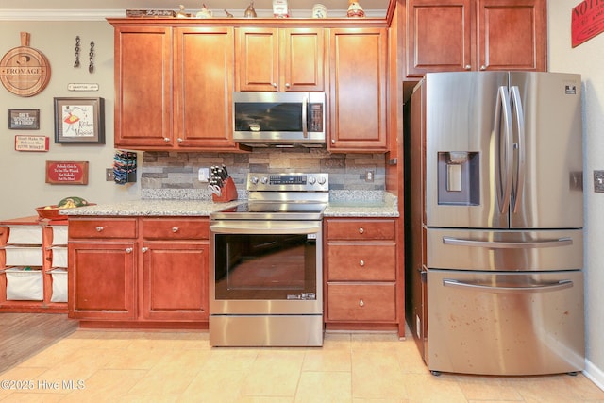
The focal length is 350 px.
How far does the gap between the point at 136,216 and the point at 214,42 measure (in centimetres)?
142

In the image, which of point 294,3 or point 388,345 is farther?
point 294,3

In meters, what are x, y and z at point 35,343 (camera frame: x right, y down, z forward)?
(-1.73, 0.92, 2.29)

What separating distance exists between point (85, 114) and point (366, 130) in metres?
2.43

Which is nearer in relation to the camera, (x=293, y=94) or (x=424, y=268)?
(x=424, y=268)

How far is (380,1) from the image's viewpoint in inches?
114

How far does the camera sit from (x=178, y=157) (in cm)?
309

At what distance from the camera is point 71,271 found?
7.84 ft

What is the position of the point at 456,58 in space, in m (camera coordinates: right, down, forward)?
(1.00, -0.92, 2.28)

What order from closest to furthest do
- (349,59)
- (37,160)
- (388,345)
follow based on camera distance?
(388,345), (349,59), (37,160)

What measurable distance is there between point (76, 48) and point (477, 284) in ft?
11.9

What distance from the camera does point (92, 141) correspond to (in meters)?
3.09

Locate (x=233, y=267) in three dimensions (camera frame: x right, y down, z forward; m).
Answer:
(-0.44, 0.43, 2.28)

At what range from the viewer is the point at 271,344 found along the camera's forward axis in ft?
7.38

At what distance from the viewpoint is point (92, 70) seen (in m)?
3.10

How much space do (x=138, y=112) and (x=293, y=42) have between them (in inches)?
51.3

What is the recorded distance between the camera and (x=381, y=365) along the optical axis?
6.66ft

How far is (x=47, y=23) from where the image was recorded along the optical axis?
10.2 ft

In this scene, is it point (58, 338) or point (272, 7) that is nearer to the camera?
point (58, 338)

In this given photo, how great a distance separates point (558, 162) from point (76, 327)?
10.6ft

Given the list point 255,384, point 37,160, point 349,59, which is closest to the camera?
point 255,384

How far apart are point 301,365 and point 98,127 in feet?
8.53

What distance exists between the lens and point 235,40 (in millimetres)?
2689
